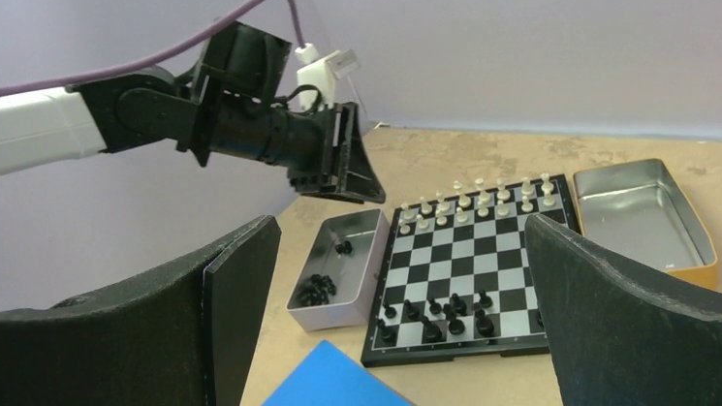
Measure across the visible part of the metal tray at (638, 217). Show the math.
Physical size ≈ 17.6 cm
Opposite edges: (573, 180), (708, 234)
Apparent size = √((708 − 573)² + (234 − 180)²) = 145 px
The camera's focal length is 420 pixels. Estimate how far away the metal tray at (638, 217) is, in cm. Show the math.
Distance from the camera = focal length × physical size ÷ apparent size = 420 × 17.6 ÷ 145 = 51.0 cm
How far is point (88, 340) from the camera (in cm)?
6.0
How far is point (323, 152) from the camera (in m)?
0.43
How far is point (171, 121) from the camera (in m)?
0.34
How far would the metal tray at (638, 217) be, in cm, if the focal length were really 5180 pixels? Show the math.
Distance from the camera = focal length × physical size ÷ apparent size = 5180 × 17.6 ÷ 145 = 628.7 cm
